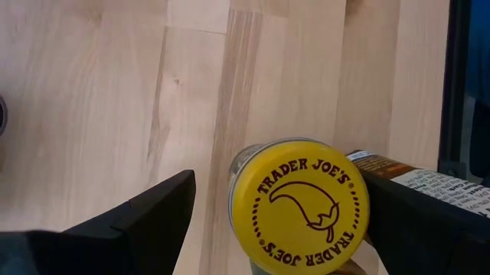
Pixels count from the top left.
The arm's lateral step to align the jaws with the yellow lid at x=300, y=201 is 8 mm to the right.
